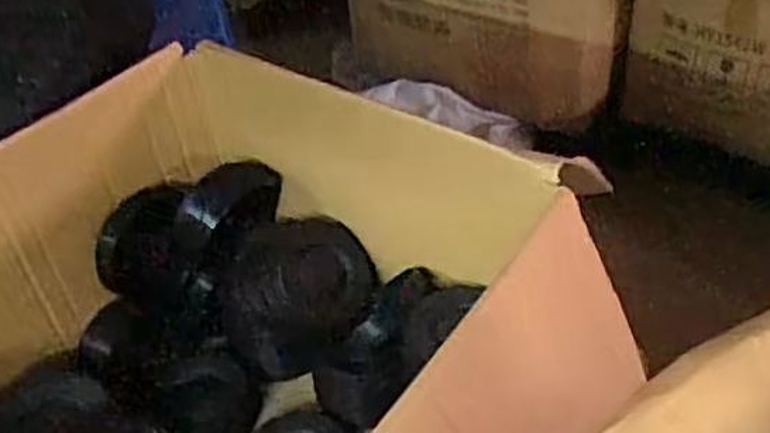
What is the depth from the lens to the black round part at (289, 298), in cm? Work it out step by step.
Edge pixels: (350, 230), (232, 349)
Physical span across the view: about 19.7 cm
Span in the image = sqrt((350 - 232)^2 + (349 - 230)^2) = 168 px
Focal length: about 850 px
Distance from the camera = focal length * physical span / span in the image = 850 * 19.7 / 168 = 99.7 cm
